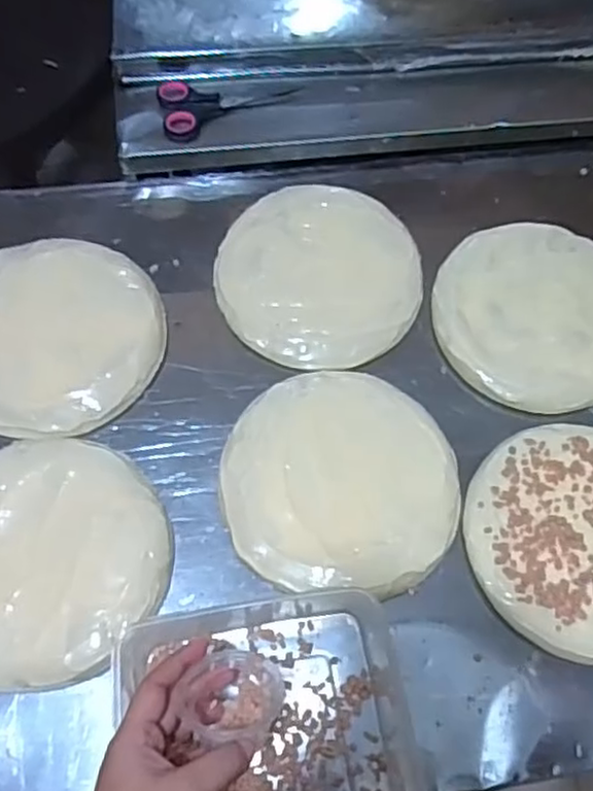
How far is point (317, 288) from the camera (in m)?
0.675
